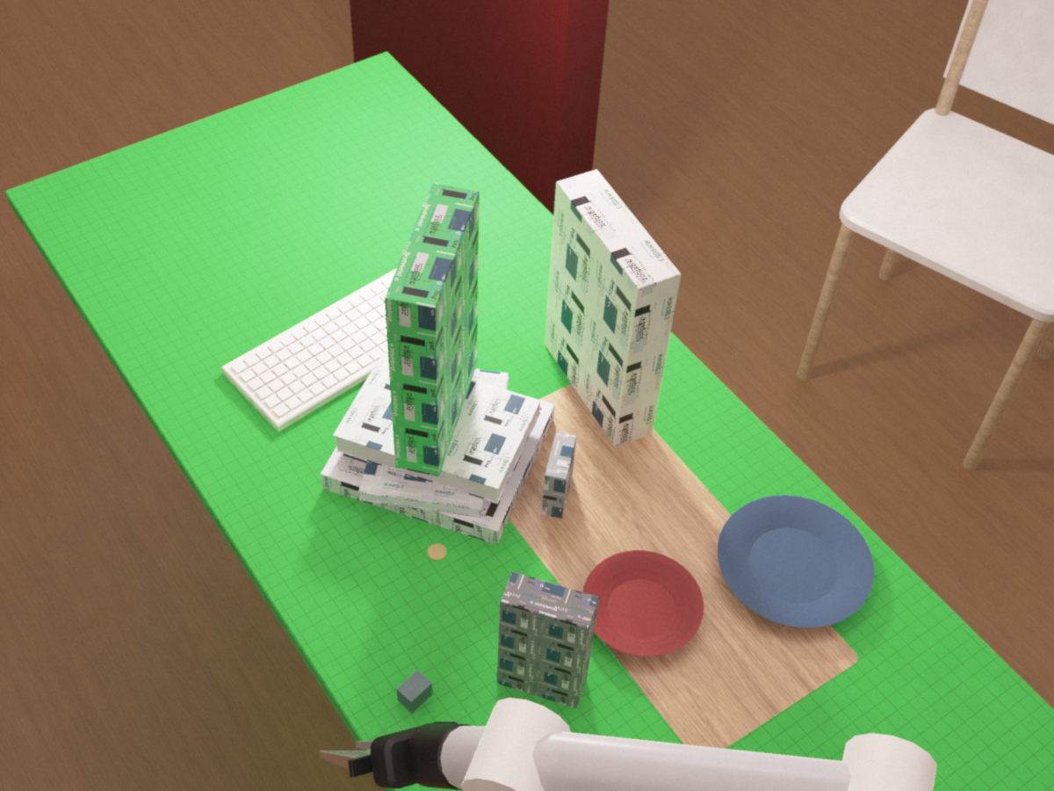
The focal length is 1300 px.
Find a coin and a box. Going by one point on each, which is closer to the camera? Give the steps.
Coin: at (436, 552), depth ≈ 155.3 cm
Box: at (545, 639), depth ≈ 134.0 cm
Compare the depths: 134.0 < 155.3
Closer: box
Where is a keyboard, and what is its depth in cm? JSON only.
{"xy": [314, 358], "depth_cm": 172.6}
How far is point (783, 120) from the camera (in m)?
3.297
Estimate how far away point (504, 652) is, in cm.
138.8
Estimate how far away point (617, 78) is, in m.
3.384
